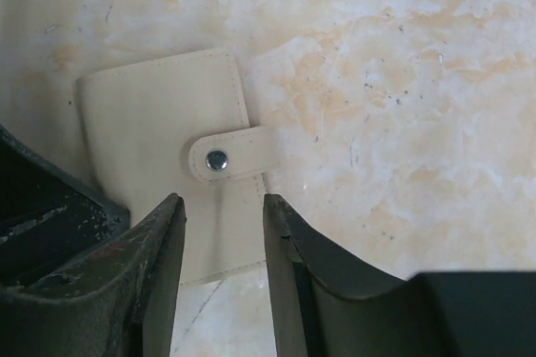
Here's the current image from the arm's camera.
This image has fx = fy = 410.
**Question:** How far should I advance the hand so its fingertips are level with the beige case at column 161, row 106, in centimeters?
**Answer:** 5.9

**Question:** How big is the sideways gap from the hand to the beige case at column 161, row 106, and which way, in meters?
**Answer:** left 0.031

